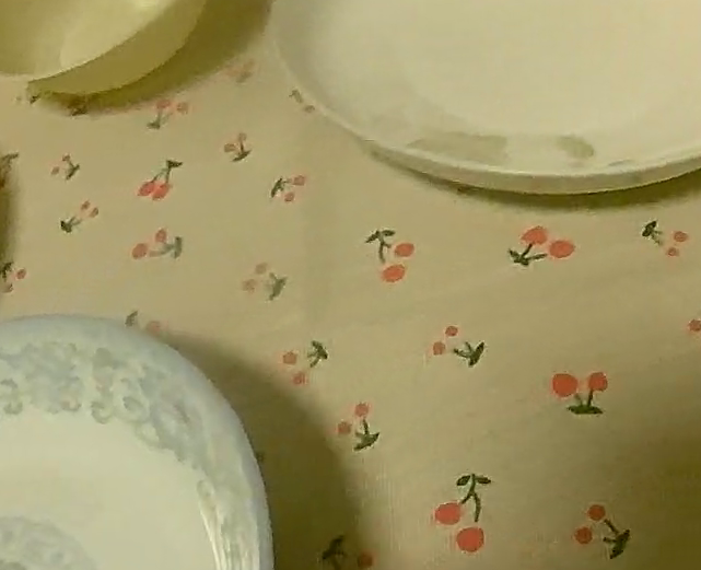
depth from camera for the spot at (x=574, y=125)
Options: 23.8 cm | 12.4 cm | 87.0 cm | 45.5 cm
23.8 cm
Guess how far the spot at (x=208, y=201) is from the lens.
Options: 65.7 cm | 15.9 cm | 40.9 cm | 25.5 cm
25.5 cm
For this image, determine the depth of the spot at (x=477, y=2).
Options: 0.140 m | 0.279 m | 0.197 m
0.279 m
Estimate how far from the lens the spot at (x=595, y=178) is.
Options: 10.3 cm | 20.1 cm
20.1 cm
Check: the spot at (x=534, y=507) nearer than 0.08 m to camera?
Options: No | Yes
No
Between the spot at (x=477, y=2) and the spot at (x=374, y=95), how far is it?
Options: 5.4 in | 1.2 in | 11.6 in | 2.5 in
2.5 in
